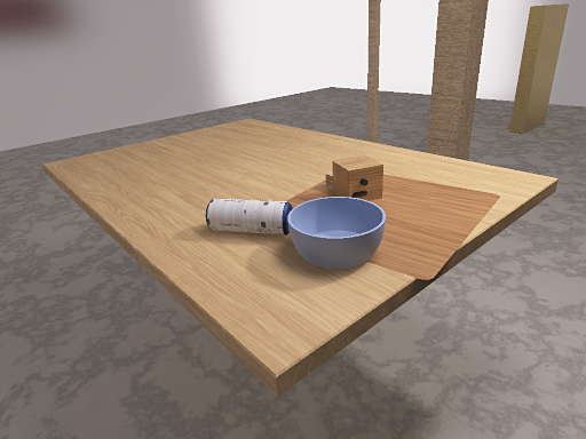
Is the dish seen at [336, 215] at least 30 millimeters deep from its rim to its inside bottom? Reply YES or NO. YES
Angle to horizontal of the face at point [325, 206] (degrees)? 85°
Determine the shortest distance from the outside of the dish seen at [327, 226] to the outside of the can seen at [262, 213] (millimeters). 16 millimeters
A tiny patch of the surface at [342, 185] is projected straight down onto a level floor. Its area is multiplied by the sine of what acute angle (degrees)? 0°
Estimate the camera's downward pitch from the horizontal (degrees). 26°
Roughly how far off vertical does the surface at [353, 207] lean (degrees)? 6°
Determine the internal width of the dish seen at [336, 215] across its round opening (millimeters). 129 millimeters
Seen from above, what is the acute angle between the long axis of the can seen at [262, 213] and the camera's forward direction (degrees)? 74°
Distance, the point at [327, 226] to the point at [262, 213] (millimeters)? 105 millimeters
